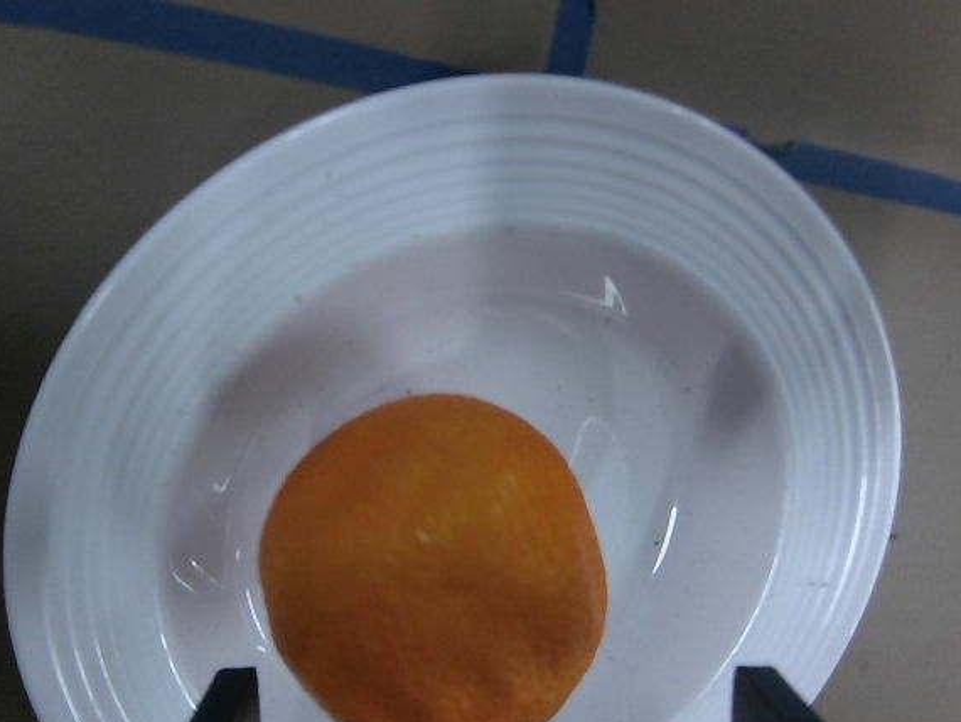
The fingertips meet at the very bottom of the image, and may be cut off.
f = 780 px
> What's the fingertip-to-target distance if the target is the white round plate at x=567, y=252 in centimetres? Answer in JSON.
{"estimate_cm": 9.8}
